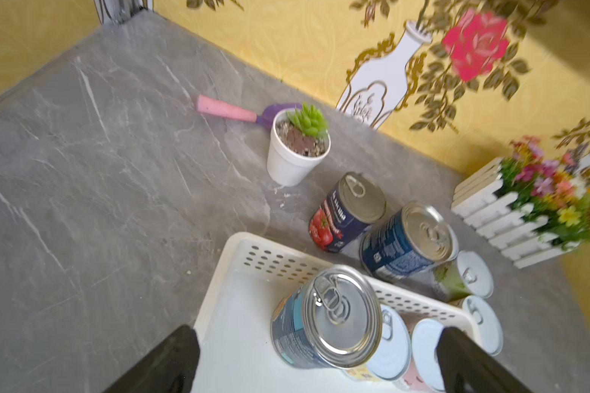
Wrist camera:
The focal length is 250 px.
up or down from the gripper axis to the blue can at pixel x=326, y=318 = down
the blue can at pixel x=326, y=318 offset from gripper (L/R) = right 0.5 inches
